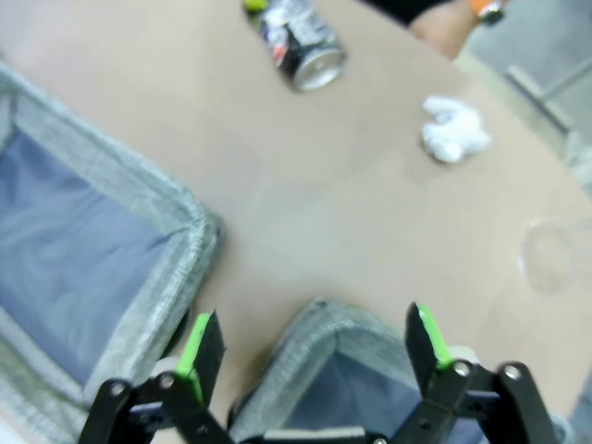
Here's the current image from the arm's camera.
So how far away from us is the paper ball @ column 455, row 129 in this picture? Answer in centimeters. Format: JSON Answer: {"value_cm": 26.5}
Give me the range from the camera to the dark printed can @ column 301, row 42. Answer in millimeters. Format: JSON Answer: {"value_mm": 246}
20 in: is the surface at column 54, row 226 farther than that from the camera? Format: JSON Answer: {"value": false}
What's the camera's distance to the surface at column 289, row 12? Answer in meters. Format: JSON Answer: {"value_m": 0.254}
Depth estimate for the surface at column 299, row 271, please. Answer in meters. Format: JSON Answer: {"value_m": 0.270}
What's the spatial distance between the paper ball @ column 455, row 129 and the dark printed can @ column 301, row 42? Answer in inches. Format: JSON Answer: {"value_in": 5.9}
